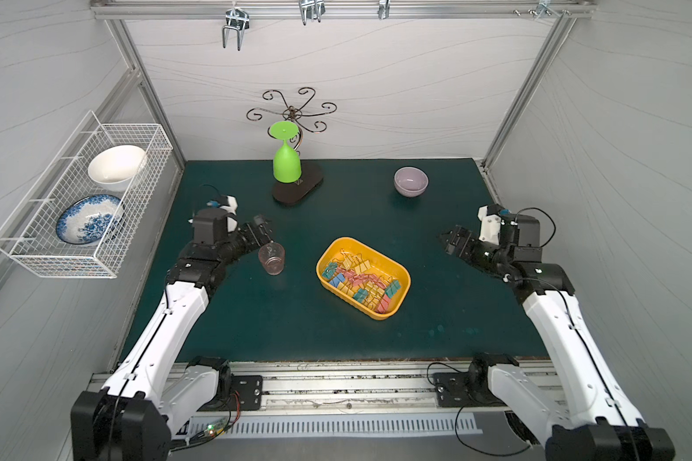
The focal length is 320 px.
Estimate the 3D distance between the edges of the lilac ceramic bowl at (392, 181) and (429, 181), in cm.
12.8
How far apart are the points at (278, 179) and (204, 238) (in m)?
0.385
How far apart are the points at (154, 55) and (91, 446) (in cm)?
92.0
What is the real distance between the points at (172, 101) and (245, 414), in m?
0.920
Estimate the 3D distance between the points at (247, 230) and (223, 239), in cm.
8.2
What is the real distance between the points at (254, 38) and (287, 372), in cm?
88.1
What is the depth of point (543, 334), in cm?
50.1
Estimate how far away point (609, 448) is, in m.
0.370
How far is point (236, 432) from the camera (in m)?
0.704
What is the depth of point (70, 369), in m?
0.700
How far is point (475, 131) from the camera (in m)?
1.176
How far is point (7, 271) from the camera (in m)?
0.537
